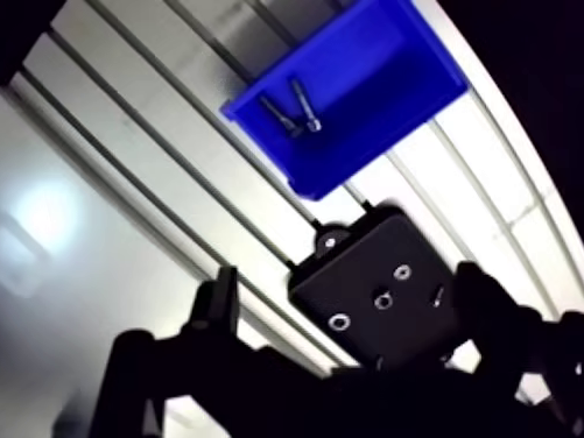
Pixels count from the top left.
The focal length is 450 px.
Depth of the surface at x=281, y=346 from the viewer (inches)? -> ~19.5 in
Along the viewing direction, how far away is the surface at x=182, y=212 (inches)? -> ~17.1 in
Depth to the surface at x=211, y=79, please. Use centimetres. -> ~37.7 cm
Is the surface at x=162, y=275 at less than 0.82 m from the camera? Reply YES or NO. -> YES
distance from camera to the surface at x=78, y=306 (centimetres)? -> ~47.3 cm
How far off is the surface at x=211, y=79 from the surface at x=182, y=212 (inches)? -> ~5.3 in
